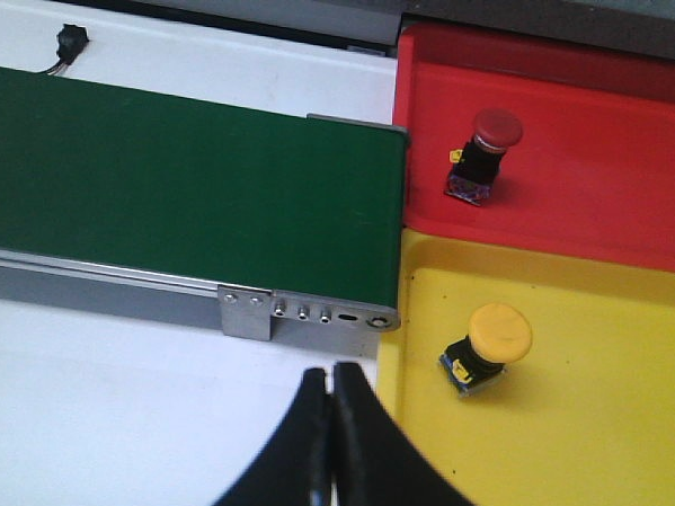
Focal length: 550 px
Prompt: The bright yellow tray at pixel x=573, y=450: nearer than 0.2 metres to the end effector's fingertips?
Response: No

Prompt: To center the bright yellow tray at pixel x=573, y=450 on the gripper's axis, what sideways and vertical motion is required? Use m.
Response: right: 0.157; down: 0.177

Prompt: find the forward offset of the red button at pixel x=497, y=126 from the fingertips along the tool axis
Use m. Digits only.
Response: 0.324

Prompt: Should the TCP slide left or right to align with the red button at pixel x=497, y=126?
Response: right

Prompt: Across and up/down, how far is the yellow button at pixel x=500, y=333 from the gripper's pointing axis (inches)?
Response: right: 3.8; down: 3.4

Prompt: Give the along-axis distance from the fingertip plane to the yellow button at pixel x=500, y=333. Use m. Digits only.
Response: 0.194

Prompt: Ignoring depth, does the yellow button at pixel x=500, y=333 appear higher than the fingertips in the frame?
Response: Yes

